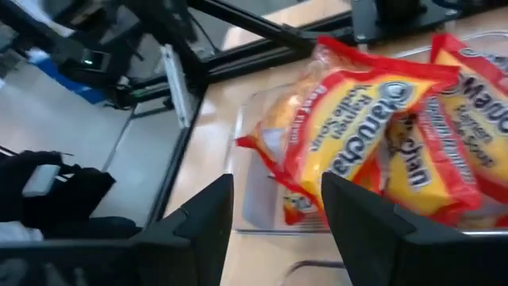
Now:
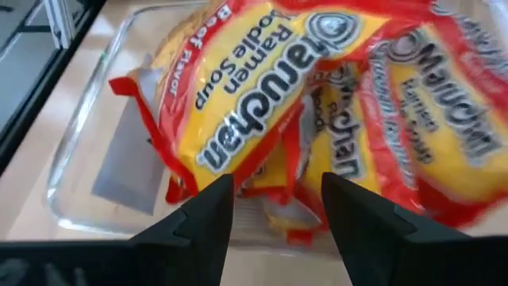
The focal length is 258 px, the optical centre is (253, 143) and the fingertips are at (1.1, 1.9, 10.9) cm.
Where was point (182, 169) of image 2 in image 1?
[304, 192]
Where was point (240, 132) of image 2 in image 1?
[347, 162]
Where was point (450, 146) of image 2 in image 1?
[505, 150]
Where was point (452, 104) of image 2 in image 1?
[500, 118]
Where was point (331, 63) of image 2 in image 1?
[399, 114]
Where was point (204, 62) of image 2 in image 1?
[314, 121]
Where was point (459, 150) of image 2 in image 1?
out of view
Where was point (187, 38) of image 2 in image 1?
[297, 108]
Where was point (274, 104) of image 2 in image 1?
[367, 143]
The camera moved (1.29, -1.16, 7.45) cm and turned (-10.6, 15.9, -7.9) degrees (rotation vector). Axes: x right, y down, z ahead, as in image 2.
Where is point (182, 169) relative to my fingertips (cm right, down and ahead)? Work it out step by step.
Same point in image 1: (304, 192)
Lens distortion: small
With the camera's turn undone = (304, 192) rotated by (10.6, -15.9, 7.9) degrees = (228, 145)
Disparity in x = 228 − 182 = 46 px
Pixels from centre = 228 − 253 = -25 px
Depth = (focal length × move right − pixels from centre × move ahead) / disparity = (258 × 1.29 − (-25) × 7.45) / 46 = (332.82 − (-186.25)) / 46 = 519.07 / 46 = 11.3 cm
Right of the camera = (x − centre x) × depth / focal length = (182 − 253) × 11.3 / 258 = -3.1 cm
Down from the camera = (y − centre y) × depth / focal length = (169 − 143) × 11.3 / 258 = 1.1 cm
Offset = (right, down, depth) − fingertips = (-3.1, 1.1, 11.3) − (1.1, 1.9, 10.9) = (-4.2, -0.8, 0.4) cm
Between the fingers? maybe
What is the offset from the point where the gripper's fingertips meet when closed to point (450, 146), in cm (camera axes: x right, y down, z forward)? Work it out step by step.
Same point in image 1: (505, 150)
Lens distortion: small
With the camera's turn undone = (505, 150) rotated by (10.6, -15.9, 7.9) degrees = (393, 129)
Disparity in x = 393 − 450 = -57 px
Pixels from centre = 393 − 253 = 140 px
Depth = (focal length × move right − pixels from centre × move ahead) / disparity = (258 × 1.29 − 140 × 7.45) / (-57) = (332.82 − 1043) / (-57) = -710.18 / (-57) = 12.5 cm
Right of the camera = (x − centre x) × depth / focal length = (450 − 253) × 12.5 / 258 = 9.5 cm
Down from the camera = (y − centre y) × depth / focal length = (146 − 143) × 12.5 / 258 = 0.1 cm
Offset = (right, down, depth) − fingertips = (9.5, 0.1, 12.5) − (1.1, 1.9, 10.9) = (8.4, -1.8, 1.6) cm
Between the fingers? no
